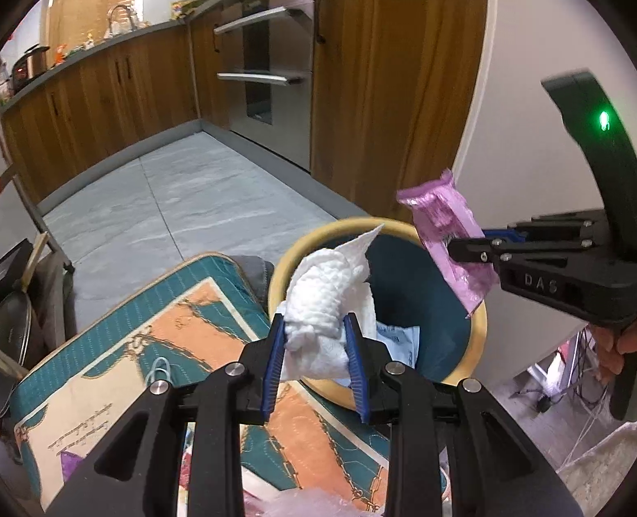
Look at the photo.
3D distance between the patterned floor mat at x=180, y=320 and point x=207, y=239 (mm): 469
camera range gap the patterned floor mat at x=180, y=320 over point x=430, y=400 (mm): 205
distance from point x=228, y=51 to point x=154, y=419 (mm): 1115
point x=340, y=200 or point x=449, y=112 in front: point x=449, y=112
